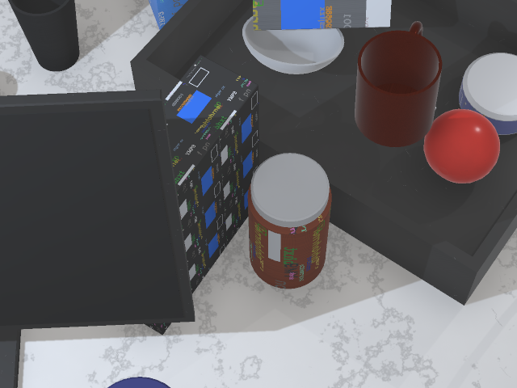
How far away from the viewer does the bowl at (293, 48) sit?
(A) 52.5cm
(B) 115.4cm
(B)
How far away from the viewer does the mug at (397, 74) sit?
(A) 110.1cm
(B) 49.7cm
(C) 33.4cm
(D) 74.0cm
(A)
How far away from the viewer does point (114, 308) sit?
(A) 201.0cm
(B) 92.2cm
(B)
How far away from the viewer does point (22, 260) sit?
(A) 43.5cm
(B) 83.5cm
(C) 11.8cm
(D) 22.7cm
(B)
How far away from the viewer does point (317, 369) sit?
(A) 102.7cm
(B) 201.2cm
(A)
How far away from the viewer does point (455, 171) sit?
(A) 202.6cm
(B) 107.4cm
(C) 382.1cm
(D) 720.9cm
(B)
